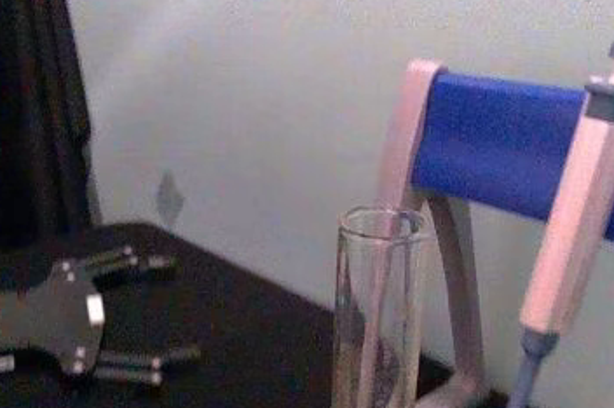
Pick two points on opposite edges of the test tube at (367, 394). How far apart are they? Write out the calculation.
Actual span ≈ 1.6 cm
Endpoints: (332, 392), (414, 397)
Apparent span = √((414 - 332)² + (397 - 392)²) = 82 px
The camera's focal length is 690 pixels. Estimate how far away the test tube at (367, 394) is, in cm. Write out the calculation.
Distance = focal length × actual span / apparent span = 690 × 1.6 / 82 = 13.5 cm
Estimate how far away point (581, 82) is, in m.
0.45
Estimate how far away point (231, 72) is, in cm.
72.6
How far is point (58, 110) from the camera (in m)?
0.98
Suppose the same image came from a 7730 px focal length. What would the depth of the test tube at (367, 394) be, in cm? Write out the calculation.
Distance = focal length × actual span / apparent span = 7730 × 1.6 / 82 = 150.8 cm
